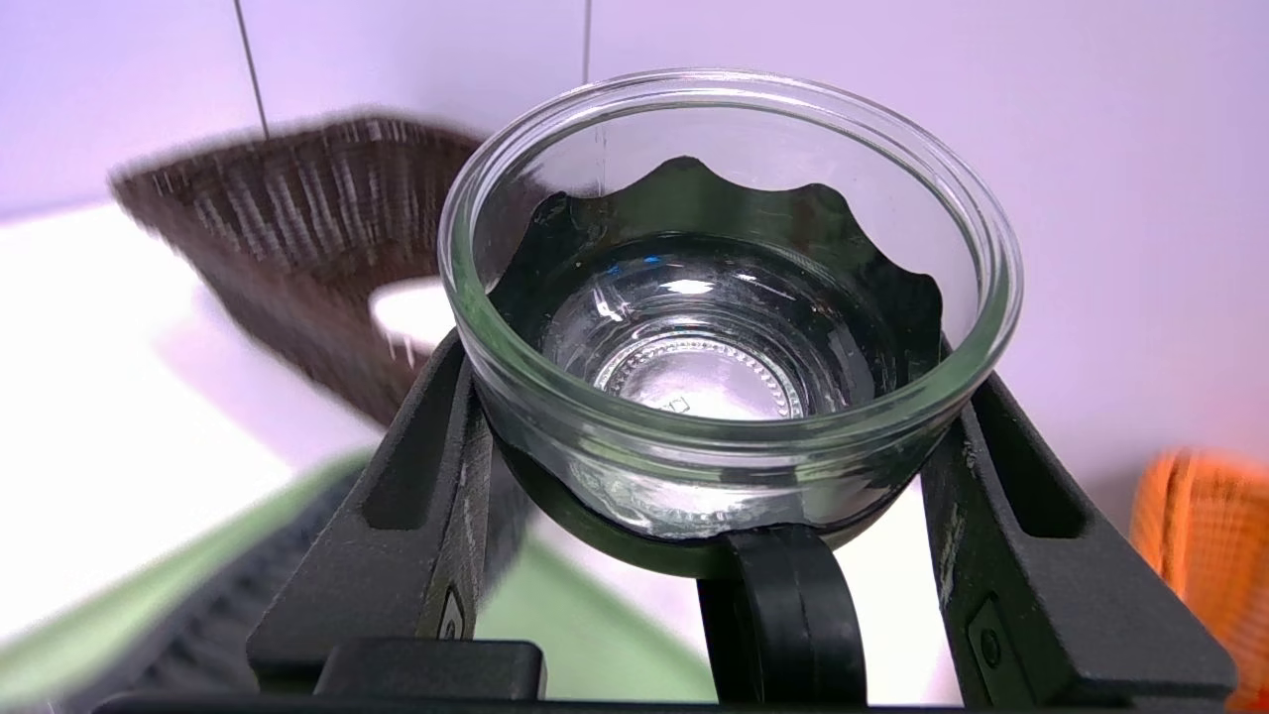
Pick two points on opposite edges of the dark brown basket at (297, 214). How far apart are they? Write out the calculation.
True size ≈ 19.3 cm
Opposite edges: (120, 204), (415, 276)
Apparent size = √((415 − 120)² + (276 − 204)²) = 304 px
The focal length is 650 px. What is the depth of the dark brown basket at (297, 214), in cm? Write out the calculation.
Depth = focal length × true size ÷ apparent size = 650 × 19.3 ÷ 304 = 41.3 cm
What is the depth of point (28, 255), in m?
0.49
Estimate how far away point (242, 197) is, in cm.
40.4
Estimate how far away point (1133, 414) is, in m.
0.28
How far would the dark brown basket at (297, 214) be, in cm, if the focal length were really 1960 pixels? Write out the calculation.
Depth = focal length × true size ÷ apparent size = 1960 × 19.3 ÷ 304 = 124.4 cm
